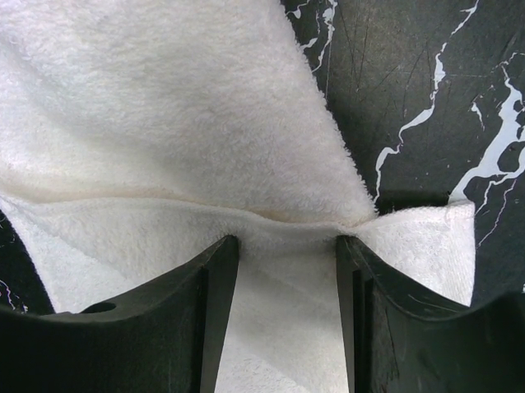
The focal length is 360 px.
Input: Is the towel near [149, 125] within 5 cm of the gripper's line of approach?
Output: no
